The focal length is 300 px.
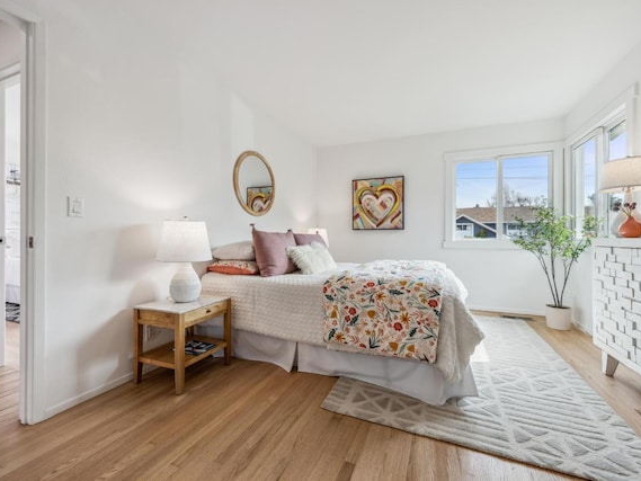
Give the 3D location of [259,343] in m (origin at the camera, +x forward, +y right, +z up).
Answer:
(2.37, -0.47, -0.79)

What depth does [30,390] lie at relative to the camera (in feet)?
5.24

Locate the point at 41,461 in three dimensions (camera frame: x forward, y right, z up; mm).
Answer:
(1323, -1181, -935)

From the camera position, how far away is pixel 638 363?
1.65 meters

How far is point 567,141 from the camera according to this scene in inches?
136

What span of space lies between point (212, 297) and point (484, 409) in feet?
6.21

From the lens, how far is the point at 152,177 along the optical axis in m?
2.22

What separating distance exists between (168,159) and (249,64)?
1065mm

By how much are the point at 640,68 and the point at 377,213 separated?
287cm

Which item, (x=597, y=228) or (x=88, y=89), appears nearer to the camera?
(x=88, y=89)

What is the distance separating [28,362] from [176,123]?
5.81ft

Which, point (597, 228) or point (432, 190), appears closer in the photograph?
point (597, 228)

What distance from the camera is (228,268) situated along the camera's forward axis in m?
2.60

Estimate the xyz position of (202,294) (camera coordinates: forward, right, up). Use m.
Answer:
(2.45, -0.94, -0.43)

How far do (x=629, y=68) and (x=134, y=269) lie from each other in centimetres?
398

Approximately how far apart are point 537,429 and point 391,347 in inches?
31.1

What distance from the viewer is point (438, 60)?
8.01 feet

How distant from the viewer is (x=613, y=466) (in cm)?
123

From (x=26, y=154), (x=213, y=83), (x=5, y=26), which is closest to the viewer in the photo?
(x=26, y=154)

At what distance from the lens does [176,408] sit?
172 centimetres

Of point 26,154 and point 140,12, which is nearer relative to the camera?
point 26,154

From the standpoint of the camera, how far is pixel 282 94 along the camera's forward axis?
310 centimetres

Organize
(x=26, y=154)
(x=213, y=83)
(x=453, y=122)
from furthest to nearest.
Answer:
(x=453, y=122) → (x=213, y=83) → (x=26, y=154)
